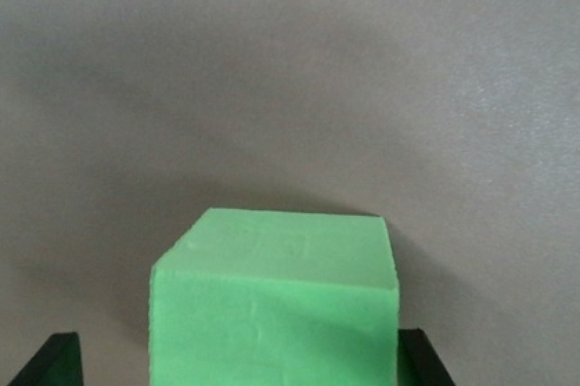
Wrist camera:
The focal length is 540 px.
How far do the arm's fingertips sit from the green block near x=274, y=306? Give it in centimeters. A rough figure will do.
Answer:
5
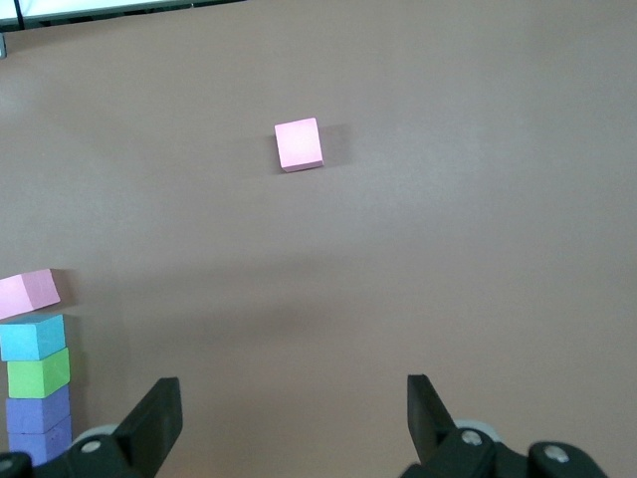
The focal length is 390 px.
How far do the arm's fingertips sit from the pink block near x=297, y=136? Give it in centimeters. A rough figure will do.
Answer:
44
